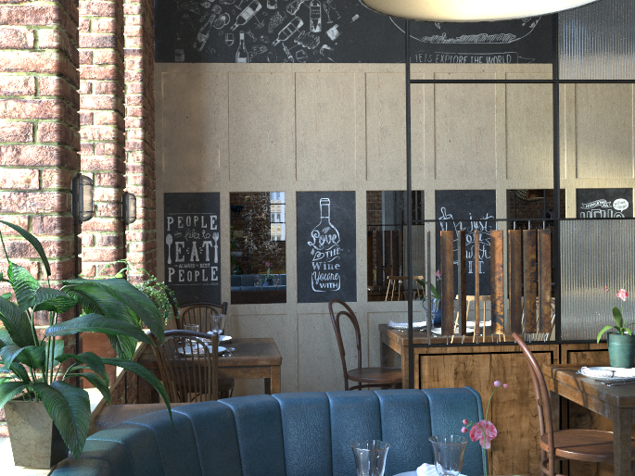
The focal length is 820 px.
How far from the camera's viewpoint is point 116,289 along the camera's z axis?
6.34ft

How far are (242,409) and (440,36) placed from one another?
3.79 m

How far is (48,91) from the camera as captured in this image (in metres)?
2.27

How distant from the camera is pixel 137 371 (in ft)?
6.85

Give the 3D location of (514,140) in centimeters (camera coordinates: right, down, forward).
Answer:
(137, -68, 577)

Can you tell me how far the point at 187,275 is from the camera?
18.1 feet

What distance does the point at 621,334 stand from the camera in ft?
12.8

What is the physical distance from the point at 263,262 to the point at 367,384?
108 cm

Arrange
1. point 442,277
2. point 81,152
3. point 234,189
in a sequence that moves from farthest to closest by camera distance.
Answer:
1. point 234,189
2. point 442,277
3. point 81,152

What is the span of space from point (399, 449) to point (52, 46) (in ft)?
5.50

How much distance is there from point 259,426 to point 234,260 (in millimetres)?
2937

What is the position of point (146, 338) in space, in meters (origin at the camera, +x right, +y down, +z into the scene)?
(-0.41, 0.24, 1.98)

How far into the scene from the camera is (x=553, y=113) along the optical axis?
4.00 meters

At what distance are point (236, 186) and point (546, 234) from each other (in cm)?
230

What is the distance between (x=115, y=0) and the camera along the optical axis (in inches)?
137

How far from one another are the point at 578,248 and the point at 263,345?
179cm

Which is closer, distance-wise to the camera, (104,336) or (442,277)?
(104,336)

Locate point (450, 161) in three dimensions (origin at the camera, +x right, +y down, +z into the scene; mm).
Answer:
(925, -532, 5717)

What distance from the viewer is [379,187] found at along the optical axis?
5653 millimetres

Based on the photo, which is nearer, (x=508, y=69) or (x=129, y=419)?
(x=129, y=419)

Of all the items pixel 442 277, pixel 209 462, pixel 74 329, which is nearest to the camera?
pixel 74 329

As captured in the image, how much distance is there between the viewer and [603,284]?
4032mm

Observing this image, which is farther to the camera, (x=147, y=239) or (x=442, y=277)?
(x=147, y=239)
